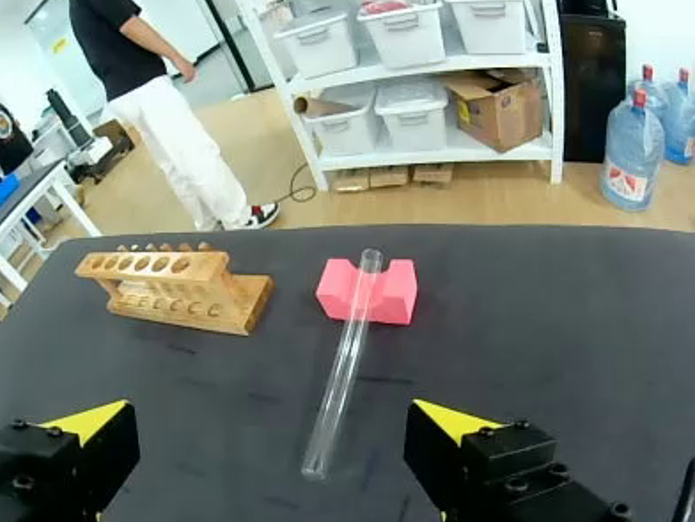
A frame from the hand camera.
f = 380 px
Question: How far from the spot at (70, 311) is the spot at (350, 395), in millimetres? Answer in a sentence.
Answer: distance from the spot at (350, 395) to the spot at (70, 311) is roughly 470 mm

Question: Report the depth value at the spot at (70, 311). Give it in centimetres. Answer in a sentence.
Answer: The estimated depth of the spot at (70, 311) from the camera is 46.7 cm.

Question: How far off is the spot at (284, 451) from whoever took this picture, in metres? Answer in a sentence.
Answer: Relative to the camera, the spot at (284, 451) sits at a depth of 0.267 m.

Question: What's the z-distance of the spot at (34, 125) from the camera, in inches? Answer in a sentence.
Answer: The spot at (34, 125) sits 124.7 in from the camera.

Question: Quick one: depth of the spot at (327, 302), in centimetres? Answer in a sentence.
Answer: The camera is separated from the spot at (327, 302) by 33.4 cm.

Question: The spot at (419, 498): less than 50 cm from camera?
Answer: yes

